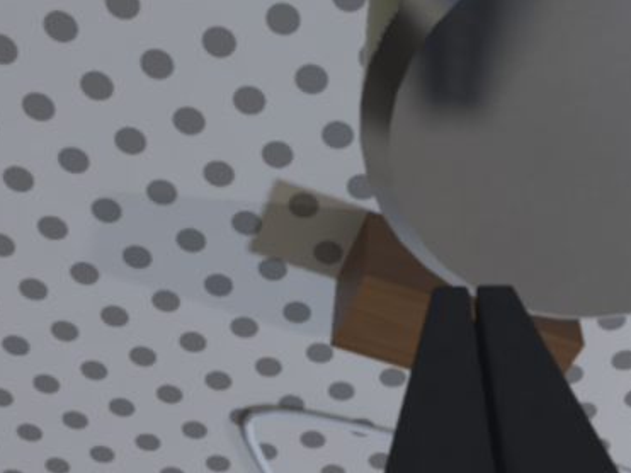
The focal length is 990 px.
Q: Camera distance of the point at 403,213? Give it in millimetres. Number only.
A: 135
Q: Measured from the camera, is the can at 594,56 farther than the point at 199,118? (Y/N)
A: N
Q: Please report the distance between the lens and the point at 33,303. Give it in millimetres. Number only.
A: 314
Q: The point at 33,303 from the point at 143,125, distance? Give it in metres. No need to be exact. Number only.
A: 0.08
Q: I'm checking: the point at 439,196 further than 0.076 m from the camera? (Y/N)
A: Y
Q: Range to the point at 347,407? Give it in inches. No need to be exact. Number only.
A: 13
